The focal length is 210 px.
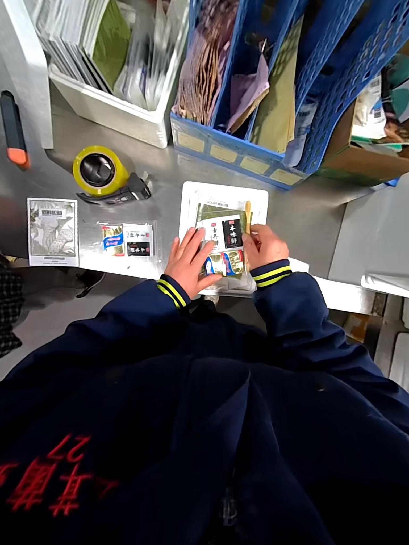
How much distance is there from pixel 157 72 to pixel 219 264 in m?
0.402

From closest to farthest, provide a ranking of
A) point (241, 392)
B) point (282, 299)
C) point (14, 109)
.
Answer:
point (241, 392), point (282, 299), point (14, 109)

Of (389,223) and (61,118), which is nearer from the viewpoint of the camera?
(389,223)

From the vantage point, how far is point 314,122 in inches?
20.20

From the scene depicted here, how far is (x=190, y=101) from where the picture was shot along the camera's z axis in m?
0.394

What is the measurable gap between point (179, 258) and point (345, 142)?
1.331 ft

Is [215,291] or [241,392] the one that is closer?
[241,392]

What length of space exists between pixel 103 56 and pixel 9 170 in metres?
0.399

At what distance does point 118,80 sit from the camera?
414mm

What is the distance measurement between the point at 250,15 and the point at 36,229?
67.7 cm

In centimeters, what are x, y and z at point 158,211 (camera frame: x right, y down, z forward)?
(-12.1, -15.9, 54.7)

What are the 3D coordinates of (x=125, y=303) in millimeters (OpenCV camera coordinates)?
(-130, 51, 346)

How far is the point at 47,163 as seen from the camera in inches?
20.55

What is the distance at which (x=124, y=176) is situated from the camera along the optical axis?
51.0cm

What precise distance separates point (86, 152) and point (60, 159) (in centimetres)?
11.3

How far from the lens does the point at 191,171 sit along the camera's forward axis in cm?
54.0

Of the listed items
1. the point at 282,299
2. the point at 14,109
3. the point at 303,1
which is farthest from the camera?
the point at 14,109

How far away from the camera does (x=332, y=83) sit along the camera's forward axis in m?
0.485

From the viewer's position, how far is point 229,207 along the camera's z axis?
0.430m

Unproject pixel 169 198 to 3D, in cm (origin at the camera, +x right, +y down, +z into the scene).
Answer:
(-9.0, -19.1, 54.4)

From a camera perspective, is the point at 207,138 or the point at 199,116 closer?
the point at 199,116

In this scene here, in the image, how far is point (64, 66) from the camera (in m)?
0.390

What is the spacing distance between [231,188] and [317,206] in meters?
0.285
